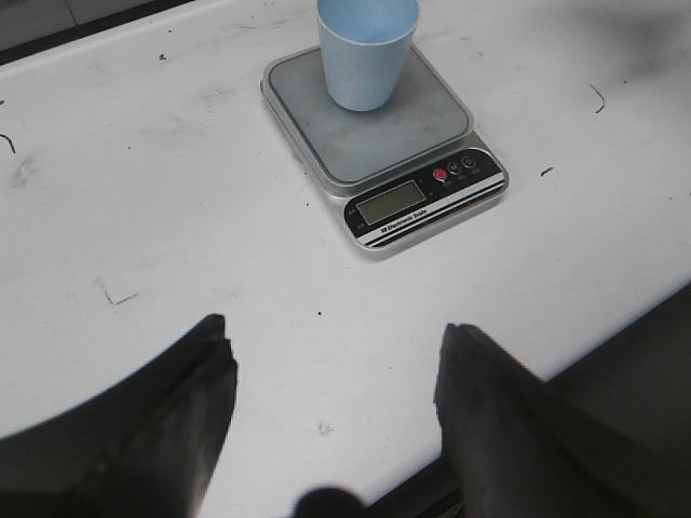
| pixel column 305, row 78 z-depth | 458 millimeters |
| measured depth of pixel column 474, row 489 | 101 millimeters |
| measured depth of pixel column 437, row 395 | 121 millimeters |
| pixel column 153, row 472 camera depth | 79 millimeters |
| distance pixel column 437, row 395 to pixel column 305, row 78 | 382 millimeters |
